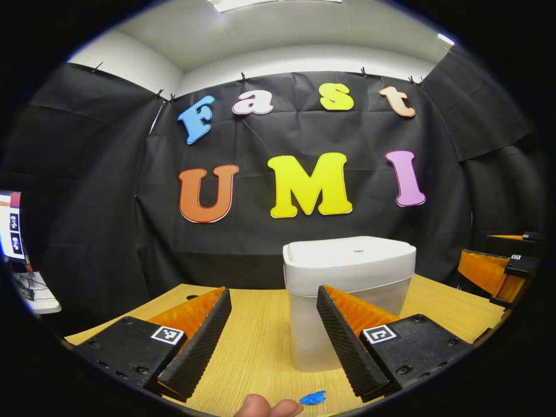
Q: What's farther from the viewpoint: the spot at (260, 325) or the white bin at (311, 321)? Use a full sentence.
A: Between the spot at (260, 325) and the white bin at (311, 321), the one lying at greater depth is the spot at (260, 325).
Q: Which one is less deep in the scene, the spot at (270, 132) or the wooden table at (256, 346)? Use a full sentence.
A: Between the spot at (270, 132) and the wooden table at (256, 346), the lens is nearest to the wooden table at (256, 346).
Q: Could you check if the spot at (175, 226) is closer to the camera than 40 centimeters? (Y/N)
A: N.
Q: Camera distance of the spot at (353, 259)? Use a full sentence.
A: As far as I can tell, the spot at (353, 259) is 19.7 centimeters from the camera.
